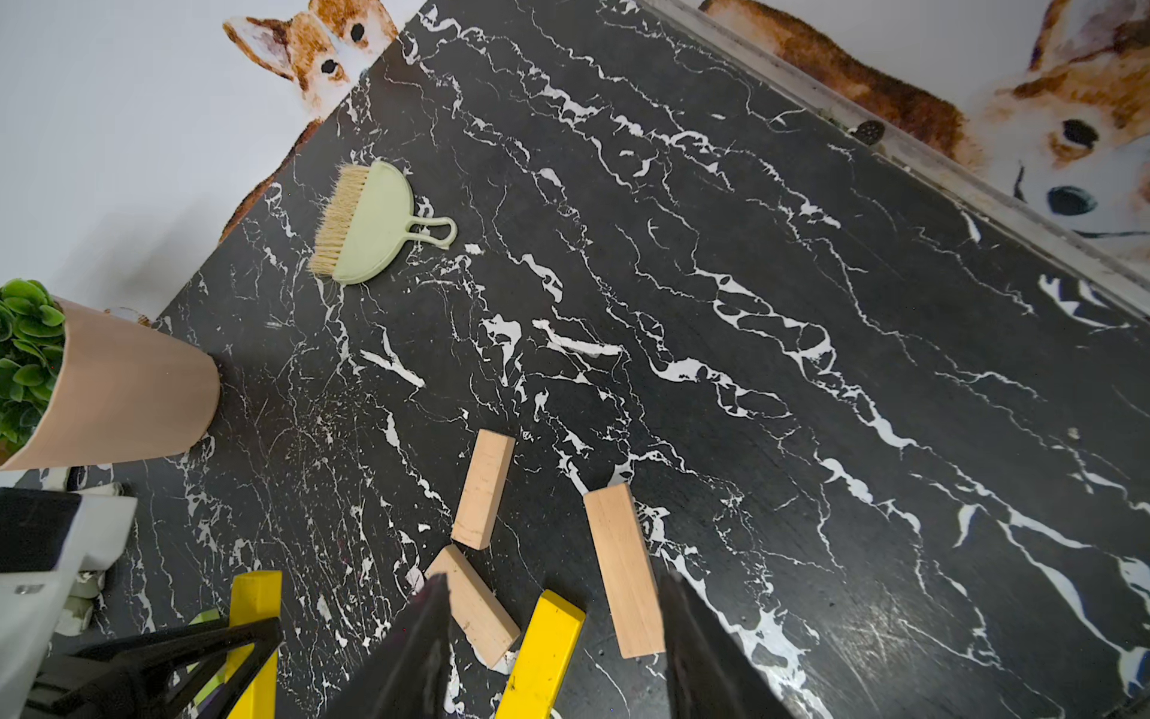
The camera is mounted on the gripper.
<question>Would the tan block go between two walls 0.046m apart?</question>
<answer>Yes.</answer>
<question>What distance is the tan block from the camera at? [meters]</question>
<answer>0.25m.</answer>
